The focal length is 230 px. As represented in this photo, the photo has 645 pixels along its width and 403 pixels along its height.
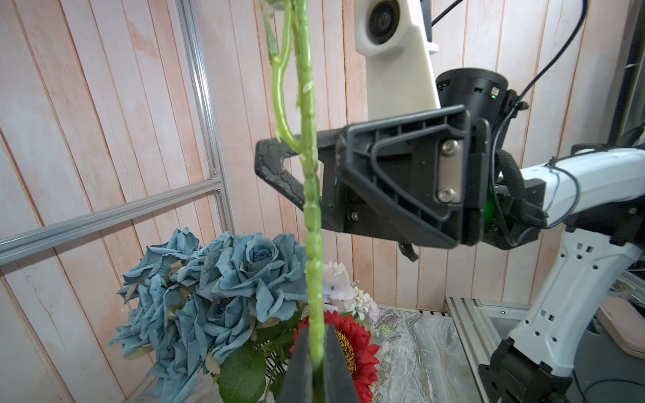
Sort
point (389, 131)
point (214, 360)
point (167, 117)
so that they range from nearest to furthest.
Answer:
1. point (389, 131)
2. point (214, 360)
3. point (167, 117)

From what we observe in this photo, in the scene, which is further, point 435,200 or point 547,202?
point 547,202

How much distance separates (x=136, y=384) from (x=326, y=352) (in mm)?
718

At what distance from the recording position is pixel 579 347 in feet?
1.070

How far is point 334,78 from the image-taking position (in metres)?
0.622

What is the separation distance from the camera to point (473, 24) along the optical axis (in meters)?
0.511

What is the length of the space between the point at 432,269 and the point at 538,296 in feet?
1.125

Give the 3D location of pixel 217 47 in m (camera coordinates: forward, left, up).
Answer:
(0.675, 0.293, 0.450)

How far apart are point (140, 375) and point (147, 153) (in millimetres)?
512

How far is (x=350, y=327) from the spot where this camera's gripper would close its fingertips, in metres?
0.173

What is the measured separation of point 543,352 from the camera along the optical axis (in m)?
0.330

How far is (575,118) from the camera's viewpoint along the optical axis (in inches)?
19.81

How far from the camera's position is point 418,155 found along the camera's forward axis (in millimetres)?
113

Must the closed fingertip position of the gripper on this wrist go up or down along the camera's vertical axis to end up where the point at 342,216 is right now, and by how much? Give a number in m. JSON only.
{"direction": "up", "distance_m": 0.045}

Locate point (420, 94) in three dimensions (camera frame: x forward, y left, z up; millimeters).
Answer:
(136, -63, 64)

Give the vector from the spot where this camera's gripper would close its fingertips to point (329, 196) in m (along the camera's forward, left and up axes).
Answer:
(0.058, -0.010, 0.058)

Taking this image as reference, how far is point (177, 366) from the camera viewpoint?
195 mm

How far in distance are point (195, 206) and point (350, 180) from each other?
746mm

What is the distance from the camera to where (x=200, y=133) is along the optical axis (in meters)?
0.731

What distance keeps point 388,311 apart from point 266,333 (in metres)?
0.546

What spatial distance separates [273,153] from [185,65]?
0.766 metres

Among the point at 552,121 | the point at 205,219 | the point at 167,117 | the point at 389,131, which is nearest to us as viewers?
the point at 389,131

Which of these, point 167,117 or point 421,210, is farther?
point 167,117

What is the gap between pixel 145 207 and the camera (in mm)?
528

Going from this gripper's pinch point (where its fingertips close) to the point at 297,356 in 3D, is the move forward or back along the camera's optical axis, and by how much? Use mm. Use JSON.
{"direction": "back", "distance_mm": 19}

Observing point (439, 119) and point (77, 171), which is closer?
point (439, 119)

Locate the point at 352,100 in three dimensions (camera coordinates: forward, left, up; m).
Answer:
(0.625, -0.101, 0.278)
